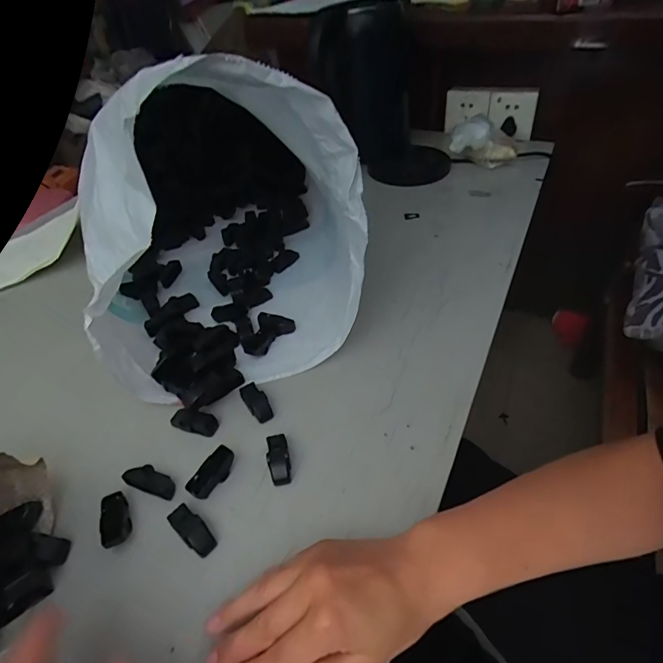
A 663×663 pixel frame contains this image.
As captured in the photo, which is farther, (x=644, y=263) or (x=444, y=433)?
(x=644, y=263)

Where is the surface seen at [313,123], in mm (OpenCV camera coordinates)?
(-16, -186, 388)

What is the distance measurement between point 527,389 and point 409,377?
74.6 centimetres

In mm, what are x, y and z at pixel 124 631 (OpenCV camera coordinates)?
(-145, 210, 306)

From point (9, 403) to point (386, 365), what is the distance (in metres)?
0.387

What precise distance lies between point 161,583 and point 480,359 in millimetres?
352

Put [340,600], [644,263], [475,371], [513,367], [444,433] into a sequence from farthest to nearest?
[513,367], [644,263], [475,371], [444,433], [340,600]

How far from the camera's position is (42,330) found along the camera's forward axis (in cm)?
57.5

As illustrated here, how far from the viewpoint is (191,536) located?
338 millimetres

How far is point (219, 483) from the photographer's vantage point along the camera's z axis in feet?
1.247

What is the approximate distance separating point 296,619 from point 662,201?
0.857 m

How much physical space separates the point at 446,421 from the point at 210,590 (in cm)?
24.1

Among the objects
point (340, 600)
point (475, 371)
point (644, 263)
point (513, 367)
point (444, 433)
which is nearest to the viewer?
point (340, 600)

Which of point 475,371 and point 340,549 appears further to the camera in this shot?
point 475,371

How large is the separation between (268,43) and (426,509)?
0.982 m

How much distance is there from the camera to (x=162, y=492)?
1.228 ft

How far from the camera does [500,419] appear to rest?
3.465 feet

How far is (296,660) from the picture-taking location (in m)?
0.251

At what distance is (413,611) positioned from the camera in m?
0.263

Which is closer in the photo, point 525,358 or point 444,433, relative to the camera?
point 444,433

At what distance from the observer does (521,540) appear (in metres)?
0.278

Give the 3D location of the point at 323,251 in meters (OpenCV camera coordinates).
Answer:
(-0.010, -0.109, 0.589)

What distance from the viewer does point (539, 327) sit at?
44.55 inches
